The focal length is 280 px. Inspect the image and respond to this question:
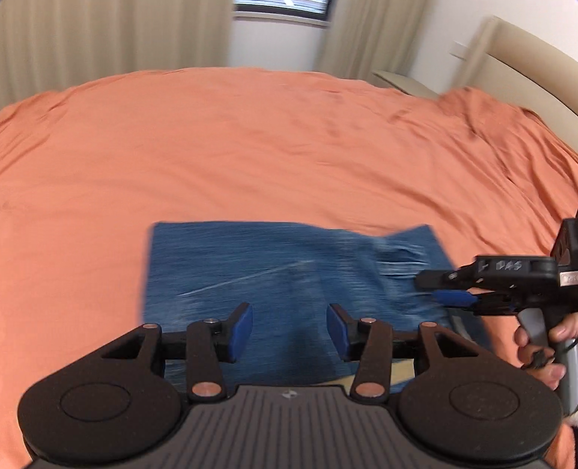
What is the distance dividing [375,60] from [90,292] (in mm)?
1684

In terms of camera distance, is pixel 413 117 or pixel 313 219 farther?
pixel 413 117

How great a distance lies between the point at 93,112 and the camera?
0.452 m

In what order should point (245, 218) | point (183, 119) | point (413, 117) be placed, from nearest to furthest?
point (245, 218) < point (183, 119) < point (413, 117)

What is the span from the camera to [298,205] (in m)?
0.360

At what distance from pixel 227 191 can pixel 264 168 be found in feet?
0.248

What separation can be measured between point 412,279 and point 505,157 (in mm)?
696

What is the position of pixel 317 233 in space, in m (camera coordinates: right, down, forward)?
(0.029, -0.001, 0.288)

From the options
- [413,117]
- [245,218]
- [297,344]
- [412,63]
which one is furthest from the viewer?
[412,63]

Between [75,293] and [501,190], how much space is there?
0.808m

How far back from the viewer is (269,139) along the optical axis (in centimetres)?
45.8

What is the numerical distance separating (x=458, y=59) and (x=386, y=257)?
1533 mm

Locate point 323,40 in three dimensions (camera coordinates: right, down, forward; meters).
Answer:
(0.193, -1.105, 1.294)

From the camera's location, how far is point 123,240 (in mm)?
277

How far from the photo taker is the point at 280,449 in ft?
0.137

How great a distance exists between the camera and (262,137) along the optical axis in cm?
45.9

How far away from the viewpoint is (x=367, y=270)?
275 millimetres

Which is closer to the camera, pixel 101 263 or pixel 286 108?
pixel 101 263

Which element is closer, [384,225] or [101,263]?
[101,263]

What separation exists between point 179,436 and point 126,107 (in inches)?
24.79

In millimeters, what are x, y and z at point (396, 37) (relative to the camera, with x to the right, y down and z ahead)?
(627, -1166, 1248)

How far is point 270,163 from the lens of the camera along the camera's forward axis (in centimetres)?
41.2

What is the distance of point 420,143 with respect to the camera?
0.577m
